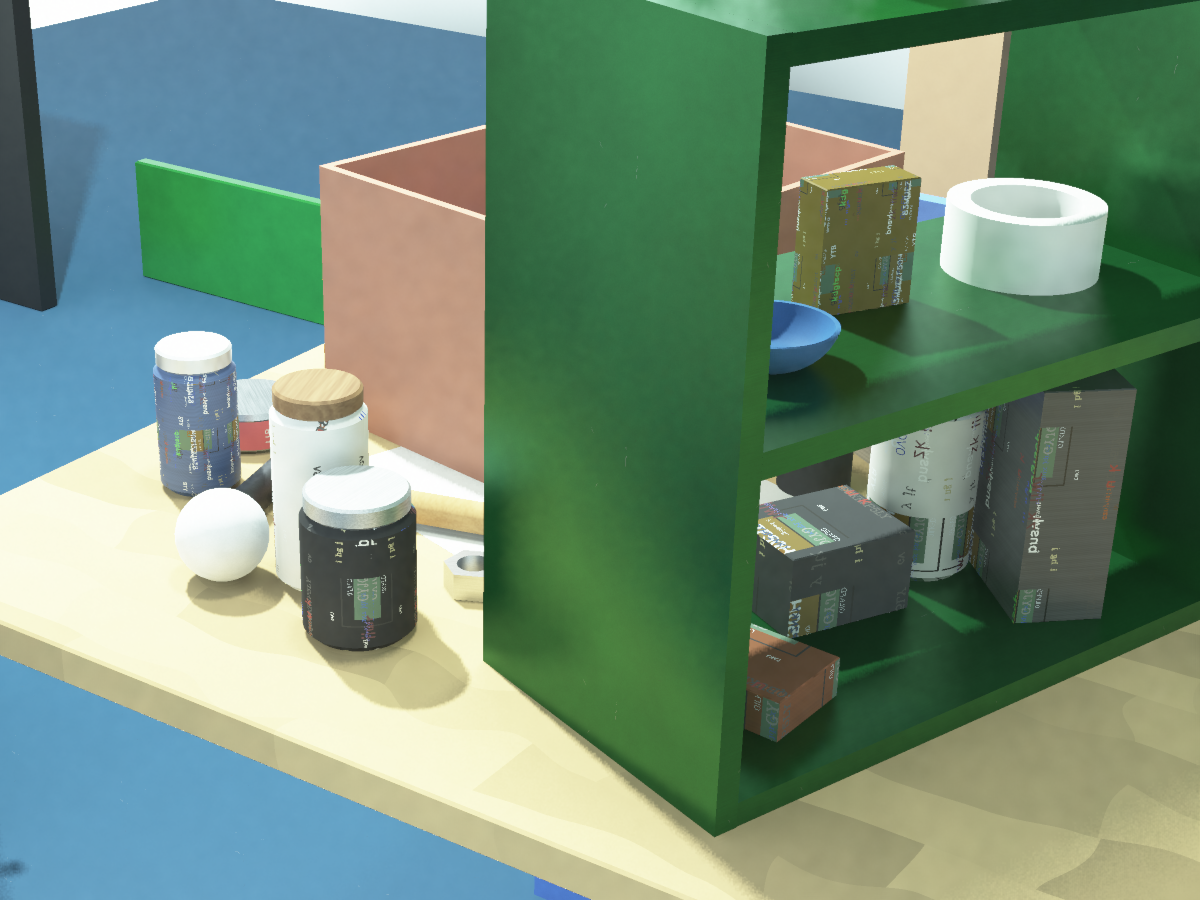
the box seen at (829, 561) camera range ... 1.30 m
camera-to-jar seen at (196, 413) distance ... 1.49 m
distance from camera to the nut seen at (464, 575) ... 1.37 m
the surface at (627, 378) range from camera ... 1.10 m
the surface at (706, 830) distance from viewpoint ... 1.14 m
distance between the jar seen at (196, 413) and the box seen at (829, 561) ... 0.51 m
